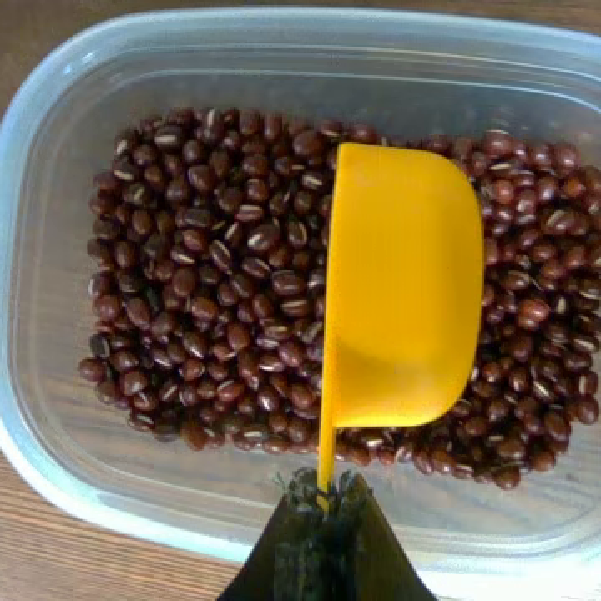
the small yellow scoop size along longest axis (inches): 2.2
the small yellow scoop measured width (inches): 1.2
